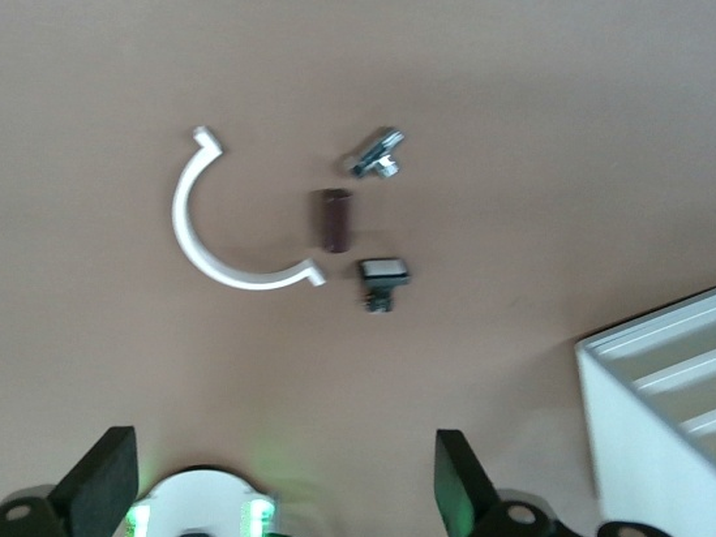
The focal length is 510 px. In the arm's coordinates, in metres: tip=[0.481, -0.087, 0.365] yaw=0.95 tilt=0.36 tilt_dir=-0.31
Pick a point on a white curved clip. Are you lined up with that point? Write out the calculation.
White curved clip: at (239, 279)
Spot straight below the gripper: (262, 174)
Error right in the image: about -0.032 m
Error up in the image: about -0.107 m
Image right, in the arm's axes = (cos(yaw), sin(yaw)) = (cos(0.95), sin(0.95)) = (0.582, 0.813)
Image up, in the arm's axes = (-sin(yaw), cos(yaw)) = (-0.813, 0.582)
Move = error right * image right + error up * image up = -0.032 * (0.582, 0.813) + (-0.107) * (-0.813, 0.582) = (0.068, -0.088) m
Goal = tip + move = (0.481, -0.087) + (0.068, -0.088) = (0.549, -0.175) m
Length of the move = sqrt(0.068^2 + (-0.088)^2) = 0.111 m
Lined up (within 0.02 m)? 0.111 >= 0.02, so no
